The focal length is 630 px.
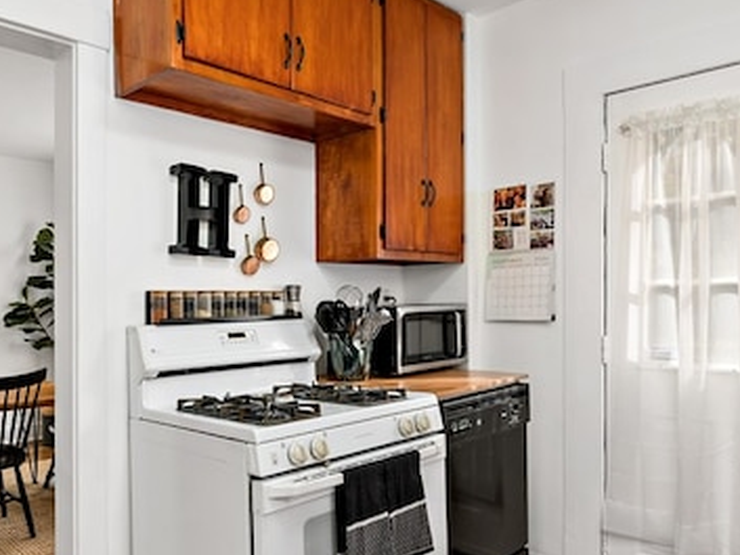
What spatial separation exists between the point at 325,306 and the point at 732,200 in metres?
1.59

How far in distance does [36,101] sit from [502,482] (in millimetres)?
3806

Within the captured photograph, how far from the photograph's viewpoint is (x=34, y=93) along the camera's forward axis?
12.9 ft

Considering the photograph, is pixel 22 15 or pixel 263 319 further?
pixel 263 319

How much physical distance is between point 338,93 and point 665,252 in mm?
1444

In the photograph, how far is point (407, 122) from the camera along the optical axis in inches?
113

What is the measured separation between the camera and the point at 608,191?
2867 mm

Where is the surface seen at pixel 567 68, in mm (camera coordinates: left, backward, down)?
(-845, -3016, -921)

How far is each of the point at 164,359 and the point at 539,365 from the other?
1.78 metres

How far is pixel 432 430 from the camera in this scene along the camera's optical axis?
2220mm

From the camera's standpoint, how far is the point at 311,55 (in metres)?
2.39

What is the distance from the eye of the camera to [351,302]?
9.60 feet

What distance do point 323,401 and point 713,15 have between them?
2.07 metres

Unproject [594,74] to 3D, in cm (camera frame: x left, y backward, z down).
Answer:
(-93, -292, -86)

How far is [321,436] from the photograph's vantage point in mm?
1794

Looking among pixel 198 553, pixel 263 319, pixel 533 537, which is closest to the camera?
pixel 198 553

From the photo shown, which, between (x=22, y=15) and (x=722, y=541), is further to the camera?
(x=722, y=541)

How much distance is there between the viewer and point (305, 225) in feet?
9.27

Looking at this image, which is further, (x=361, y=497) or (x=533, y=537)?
(x=533, y=537)

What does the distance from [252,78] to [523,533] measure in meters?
2.21

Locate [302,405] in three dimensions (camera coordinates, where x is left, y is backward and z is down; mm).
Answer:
(235, -2085, 436)

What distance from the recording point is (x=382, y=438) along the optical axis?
6.57 feet

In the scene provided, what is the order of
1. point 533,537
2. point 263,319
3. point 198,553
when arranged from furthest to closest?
point 533,537, point 263,319, point 198,553
